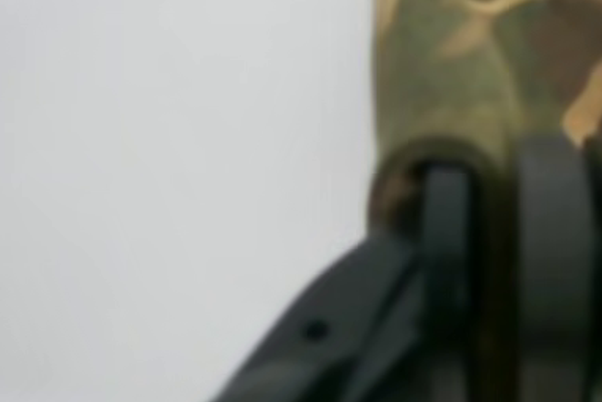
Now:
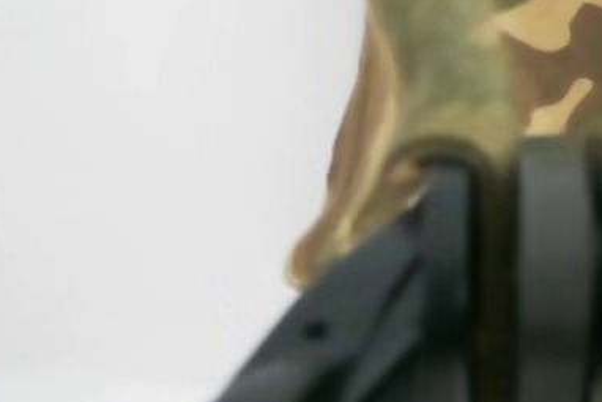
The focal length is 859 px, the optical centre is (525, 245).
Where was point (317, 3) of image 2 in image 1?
hidden
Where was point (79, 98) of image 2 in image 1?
[288, 253]
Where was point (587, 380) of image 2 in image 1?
on the gripper
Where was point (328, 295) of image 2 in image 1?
on the gripper
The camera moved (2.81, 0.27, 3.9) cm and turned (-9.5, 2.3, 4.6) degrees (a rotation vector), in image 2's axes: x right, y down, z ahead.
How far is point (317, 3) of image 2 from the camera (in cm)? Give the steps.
In image 1: hidden, so can't triangulate
Estimated depth ≈ 20.4 cm
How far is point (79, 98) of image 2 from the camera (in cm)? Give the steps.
In image 1: (288, 253)
Lens distortion: small
Corrected for the turn = (288, 253) rotated by (9.5, -2.3, -4.6) degrees = (243, 130)
Shift in x = 243 − 79 = 164 px
Pixels from centre = 243 − 525 = -282 px
Depth = (focal length × move right − pixels from centre × move ahead) / shift = (859 × 2.81 − (-282) × 3.9) / 164 = (2413.79 − (-1099.8)) / 164 = 3513.59 / 164 = 21.4 cm
